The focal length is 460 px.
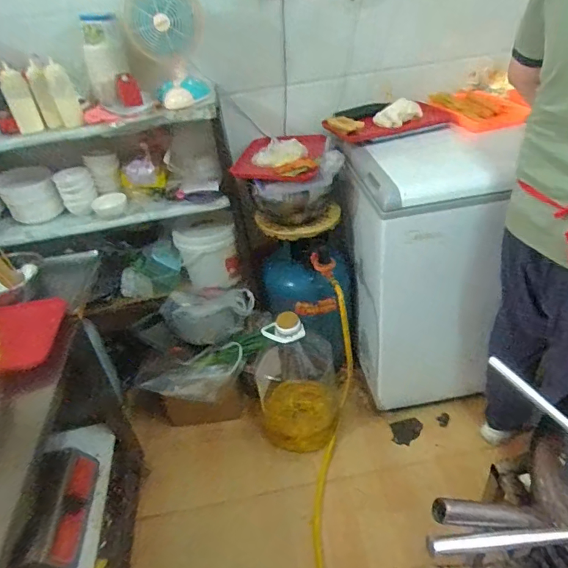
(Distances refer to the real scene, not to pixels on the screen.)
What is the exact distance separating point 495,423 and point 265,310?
84.3 cm

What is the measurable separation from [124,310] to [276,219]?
0.770 metres

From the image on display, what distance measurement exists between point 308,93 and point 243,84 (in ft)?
0.742

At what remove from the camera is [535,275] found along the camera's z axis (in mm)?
1036

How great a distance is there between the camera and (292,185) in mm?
1318

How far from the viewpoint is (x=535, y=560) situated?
2.359 ft

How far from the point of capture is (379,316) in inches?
55.49

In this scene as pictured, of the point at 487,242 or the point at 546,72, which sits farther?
the point at 487,242

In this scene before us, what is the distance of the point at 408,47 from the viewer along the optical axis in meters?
1.522

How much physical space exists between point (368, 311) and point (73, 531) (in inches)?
41.58

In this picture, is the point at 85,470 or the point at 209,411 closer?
the point at 85,470

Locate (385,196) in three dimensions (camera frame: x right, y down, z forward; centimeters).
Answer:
(26.3, -22.7, 119.8)

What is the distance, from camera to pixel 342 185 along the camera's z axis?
144.3cm

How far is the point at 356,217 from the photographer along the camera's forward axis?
148.2cm

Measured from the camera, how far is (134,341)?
1.607 m

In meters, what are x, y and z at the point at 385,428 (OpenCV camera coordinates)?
(0.358, 0.509, 1.631)

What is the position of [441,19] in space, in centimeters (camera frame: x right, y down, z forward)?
(50.8, -85.0, 148.9)

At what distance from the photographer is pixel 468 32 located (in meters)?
1.520

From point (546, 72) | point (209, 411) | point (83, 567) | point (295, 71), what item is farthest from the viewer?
point (209, 411)

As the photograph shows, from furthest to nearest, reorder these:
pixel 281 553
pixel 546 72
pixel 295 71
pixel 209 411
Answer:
1. pixel 209 411
2. pixel 295 71
3. pixel 281 553
4. pixel 546 72

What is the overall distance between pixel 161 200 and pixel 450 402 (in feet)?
3.884

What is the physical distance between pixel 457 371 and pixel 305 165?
85.0 centimetres

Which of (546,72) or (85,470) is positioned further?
(85,470)
